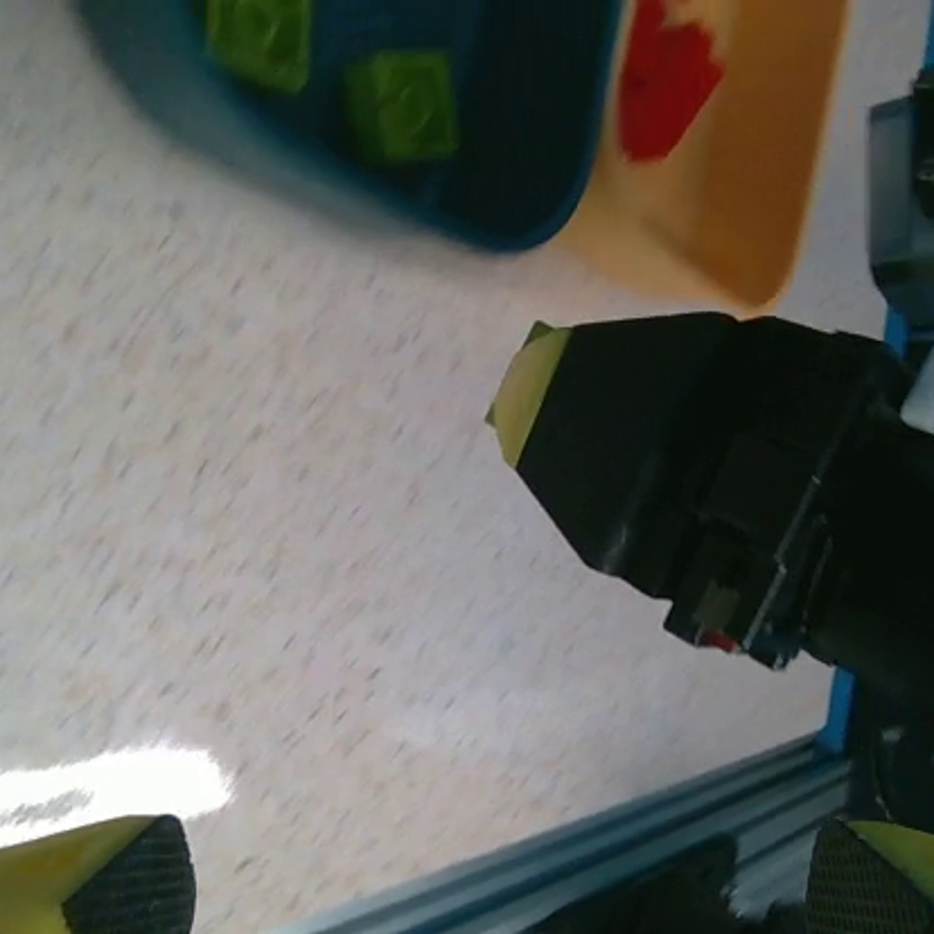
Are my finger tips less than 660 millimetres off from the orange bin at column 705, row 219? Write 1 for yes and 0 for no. 1
